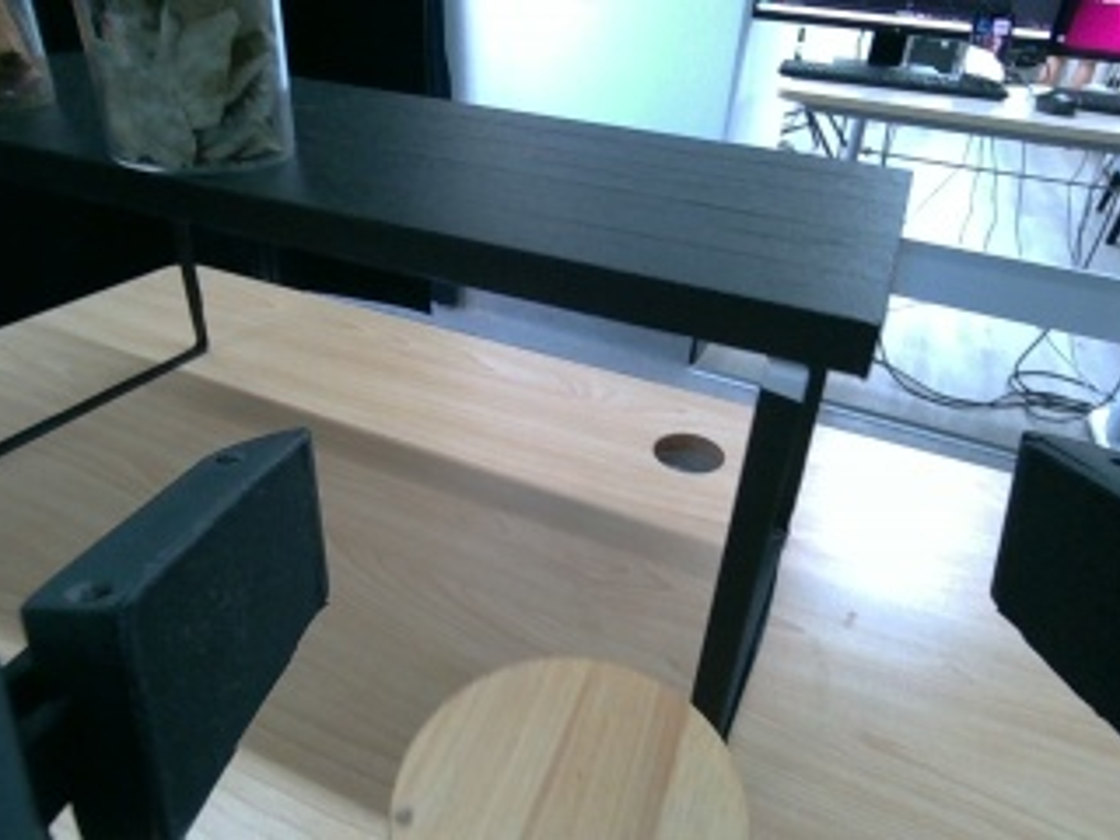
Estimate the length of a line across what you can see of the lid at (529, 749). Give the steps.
Physical size: about 6.4 cm
Opposite edges: (407, 749), (726, 749)
Apparent size = 726 - 407 = 319 px
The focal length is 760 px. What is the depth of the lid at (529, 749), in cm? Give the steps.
Distance = focal length * physical size / apparent size = 760 * 6.4 / 319 = 15.2 cm
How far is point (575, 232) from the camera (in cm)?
23.5
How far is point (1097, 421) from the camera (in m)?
1.807
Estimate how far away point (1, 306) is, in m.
1.269
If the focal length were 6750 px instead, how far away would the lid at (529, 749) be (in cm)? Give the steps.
Distance = focal length * physical size / apparent size = 6750 * 6.4 / 319 = 135.4 cm
